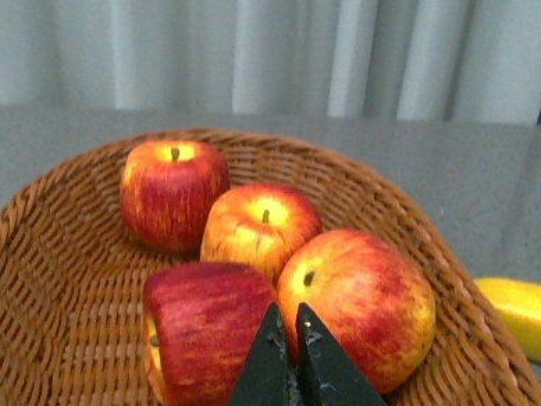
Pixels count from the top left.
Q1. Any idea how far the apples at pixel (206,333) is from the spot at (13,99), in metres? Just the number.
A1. 0.50

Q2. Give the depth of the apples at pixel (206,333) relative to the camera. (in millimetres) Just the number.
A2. 224

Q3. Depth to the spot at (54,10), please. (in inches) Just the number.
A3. 23

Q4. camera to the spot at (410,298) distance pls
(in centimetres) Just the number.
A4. 24

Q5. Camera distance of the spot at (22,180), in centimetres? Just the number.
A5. 46

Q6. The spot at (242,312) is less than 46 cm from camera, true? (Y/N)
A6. Y

